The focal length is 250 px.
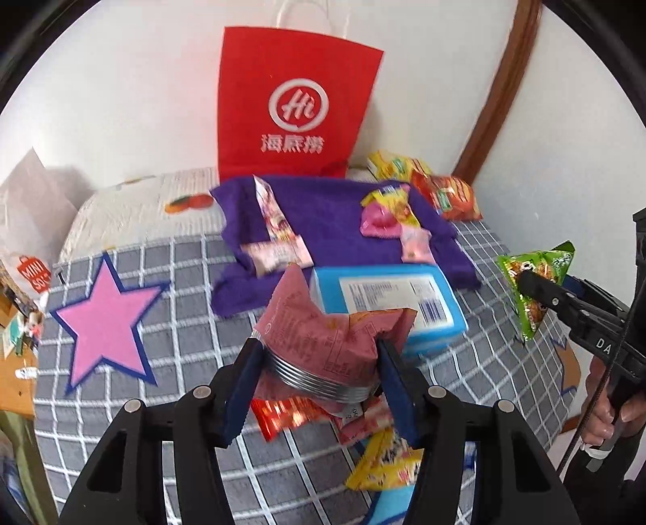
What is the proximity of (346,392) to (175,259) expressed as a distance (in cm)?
26.4

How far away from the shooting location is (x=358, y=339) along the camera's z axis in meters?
0.11

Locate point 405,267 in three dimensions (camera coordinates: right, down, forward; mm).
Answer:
(94, -15, 259)

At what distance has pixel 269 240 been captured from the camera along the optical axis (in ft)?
1.02

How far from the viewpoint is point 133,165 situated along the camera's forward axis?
1.117 ft

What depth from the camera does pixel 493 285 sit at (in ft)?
1.20

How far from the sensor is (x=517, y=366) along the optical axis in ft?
0.88

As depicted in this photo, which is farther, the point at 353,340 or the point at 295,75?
the point at 295,75

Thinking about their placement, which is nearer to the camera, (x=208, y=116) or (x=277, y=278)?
(x=277, y=278)

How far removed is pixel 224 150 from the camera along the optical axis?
31.2 cm

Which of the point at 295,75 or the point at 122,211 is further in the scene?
the point at 122,211

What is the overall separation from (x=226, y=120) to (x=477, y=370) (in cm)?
47.5

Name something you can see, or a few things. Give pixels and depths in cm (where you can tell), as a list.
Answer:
- green snack bag (531, 318)
- yellow packet (383, 465): 16.0 cm
- pink snack packet (323, 339): 10.4 cm
- red packet (282, 415): 18.2 cm
- purple towel (330, 218): 37.2 cm
- blue tissue pack (387, 299): 22.7 cm

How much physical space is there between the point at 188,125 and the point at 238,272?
33.1cm

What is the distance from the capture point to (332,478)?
16.4 centimetres

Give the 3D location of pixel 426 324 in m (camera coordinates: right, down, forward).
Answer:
(0.104, 0.042, 0.219)

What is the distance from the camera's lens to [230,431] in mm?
65

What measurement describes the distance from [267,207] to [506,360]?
41.0 centimetres
